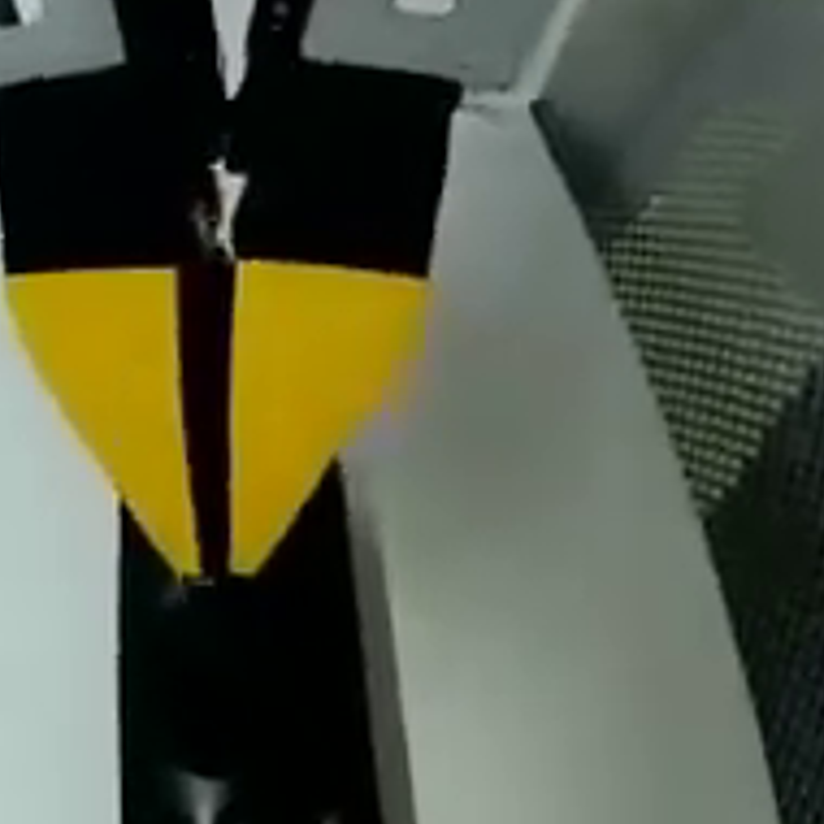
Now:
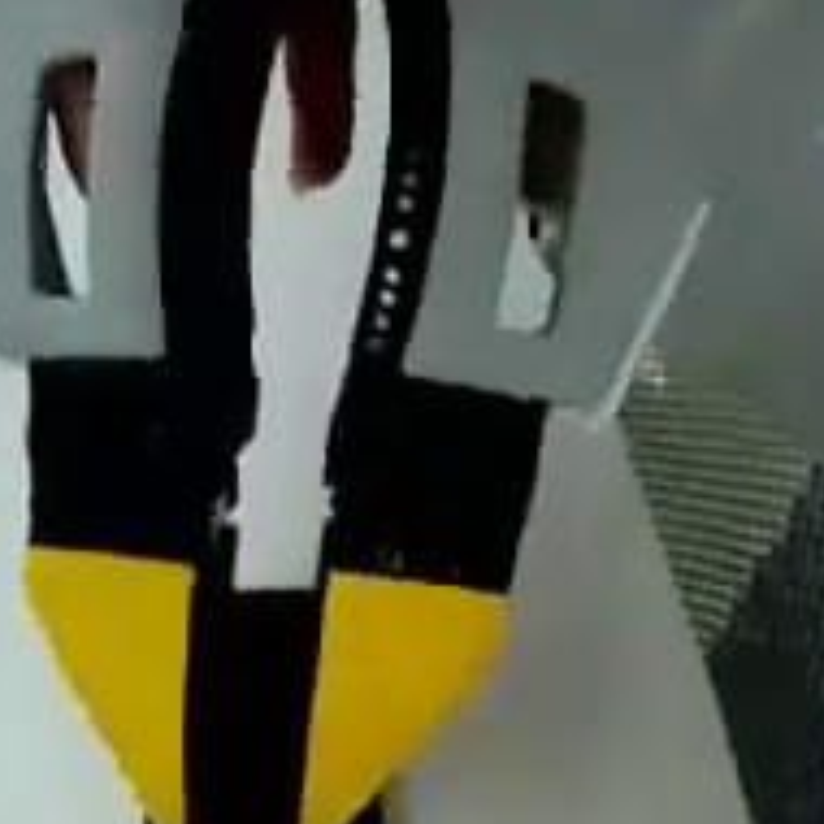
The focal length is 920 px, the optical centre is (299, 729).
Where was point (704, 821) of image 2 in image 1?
[718, 758]
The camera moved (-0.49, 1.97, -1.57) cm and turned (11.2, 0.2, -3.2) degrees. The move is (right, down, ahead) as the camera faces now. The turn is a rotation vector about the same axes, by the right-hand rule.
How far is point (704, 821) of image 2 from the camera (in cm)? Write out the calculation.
Match in image 1: (718, 758)
Lens distortion: too large to triangulate
Estimated depth ≈ 15.5 cm
